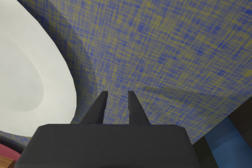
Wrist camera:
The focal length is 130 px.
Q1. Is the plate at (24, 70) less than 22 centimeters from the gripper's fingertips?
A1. Yes.

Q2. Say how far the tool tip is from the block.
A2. ~41 centimeters.

